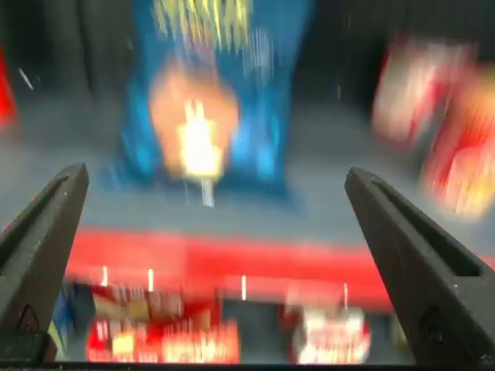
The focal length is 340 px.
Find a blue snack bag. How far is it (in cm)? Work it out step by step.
Position in the image: (204, 133)
Endpoints: (128, 90), (289, 105)
Apparent size = sqrt((289 - 128)^2 + (105 - 90)^2) = 162 px
Physical size: about 15.4 cm
Distance = focal length * physical size / apparent size = 340 * 15.4 / 162 = 32.3 cm
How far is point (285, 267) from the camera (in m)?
0.299
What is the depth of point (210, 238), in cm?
30.4
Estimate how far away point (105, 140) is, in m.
0.416
